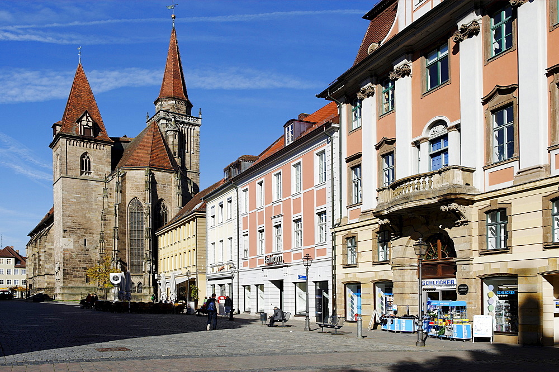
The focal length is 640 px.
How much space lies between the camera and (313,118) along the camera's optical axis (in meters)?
41.6

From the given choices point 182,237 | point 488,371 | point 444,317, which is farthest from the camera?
point 182,237

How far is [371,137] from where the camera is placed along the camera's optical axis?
1103 inches

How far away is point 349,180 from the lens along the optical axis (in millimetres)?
30172

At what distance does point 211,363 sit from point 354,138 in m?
17.2

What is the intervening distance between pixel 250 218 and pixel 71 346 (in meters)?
26.4

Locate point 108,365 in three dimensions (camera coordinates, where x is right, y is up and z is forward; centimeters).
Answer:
(-375, -394, 1400)

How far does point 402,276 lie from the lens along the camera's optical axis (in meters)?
25.4

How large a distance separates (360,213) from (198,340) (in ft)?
34.5

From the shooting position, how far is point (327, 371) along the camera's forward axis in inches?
528

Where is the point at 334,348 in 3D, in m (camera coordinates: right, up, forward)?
(1.61, -4.82, 18.88)

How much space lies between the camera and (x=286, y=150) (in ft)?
125

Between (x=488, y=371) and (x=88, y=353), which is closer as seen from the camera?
(x=488, y=371)

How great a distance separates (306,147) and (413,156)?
11467mm

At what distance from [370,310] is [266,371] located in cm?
1496

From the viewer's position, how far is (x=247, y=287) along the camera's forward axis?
150 ft

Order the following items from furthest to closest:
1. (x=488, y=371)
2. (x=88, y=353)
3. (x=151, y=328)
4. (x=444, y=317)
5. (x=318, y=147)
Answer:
(x=318, y=147) → (x=151, y=328) → (x=444, y=317) → (x=88, y=353) → (x=488, y=371)

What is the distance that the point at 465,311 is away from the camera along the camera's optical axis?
860 inches

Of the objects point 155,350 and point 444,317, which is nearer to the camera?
point 155,350

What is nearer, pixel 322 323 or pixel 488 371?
pixel 488 371

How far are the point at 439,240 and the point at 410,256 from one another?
180 centimetres

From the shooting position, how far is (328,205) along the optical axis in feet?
107

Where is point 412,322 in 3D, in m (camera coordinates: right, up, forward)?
(5.08, -5.21, 24.41)
